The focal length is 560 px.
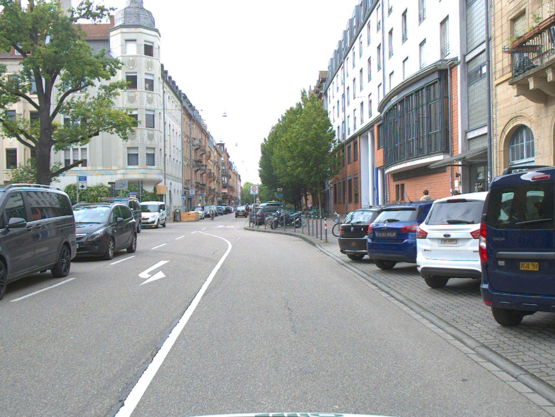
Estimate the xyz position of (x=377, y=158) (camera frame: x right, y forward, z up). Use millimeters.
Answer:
(7578, 42471, 3611)

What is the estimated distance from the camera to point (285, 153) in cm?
5247

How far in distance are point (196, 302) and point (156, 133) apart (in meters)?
50.4

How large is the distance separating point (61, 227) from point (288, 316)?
6.54 m

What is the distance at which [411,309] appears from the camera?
8.33 m

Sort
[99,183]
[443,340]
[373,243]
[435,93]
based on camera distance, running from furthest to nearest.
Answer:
[99,183] → [435,93] → [373,243] → [443,340]

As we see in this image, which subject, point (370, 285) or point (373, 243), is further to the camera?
point (373, 243)

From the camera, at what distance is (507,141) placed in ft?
68.0

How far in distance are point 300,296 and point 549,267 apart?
4.43m

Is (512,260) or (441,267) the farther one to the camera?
(441,267)

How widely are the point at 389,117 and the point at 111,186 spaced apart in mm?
24663

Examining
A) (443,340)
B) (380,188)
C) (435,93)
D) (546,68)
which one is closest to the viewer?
(443,340)

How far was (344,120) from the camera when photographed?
57.7m

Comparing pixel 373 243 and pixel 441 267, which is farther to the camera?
pixel 373 243

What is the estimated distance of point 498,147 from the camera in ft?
69.2

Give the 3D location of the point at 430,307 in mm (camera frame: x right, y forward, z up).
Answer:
(2211, 8136, -1365)

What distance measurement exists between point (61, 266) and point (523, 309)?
932 cm

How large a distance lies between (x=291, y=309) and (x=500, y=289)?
307 cm

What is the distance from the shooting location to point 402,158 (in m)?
31.4

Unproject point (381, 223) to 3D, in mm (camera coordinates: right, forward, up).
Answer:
(2239, 12108, -309)

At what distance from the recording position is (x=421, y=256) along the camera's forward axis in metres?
9.49

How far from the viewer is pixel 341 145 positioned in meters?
59.7

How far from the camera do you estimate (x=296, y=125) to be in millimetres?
52925
